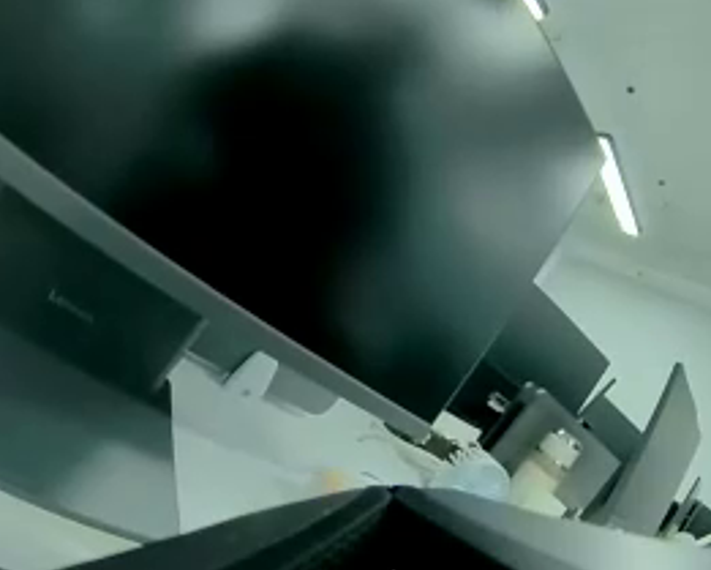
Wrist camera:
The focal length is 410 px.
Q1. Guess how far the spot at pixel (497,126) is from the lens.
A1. 0.272 metres

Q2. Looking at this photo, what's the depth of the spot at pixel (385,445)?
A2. 0.643 metres

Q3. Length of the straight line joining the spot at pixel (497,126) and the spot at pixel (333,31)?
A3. 0.134 metres

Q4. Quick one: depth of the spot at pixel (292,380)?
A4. 0.480 metres

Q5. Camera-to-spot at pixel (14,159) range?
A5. 0.156 metres

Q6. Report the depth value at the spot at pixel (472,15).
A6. 0.238 metres

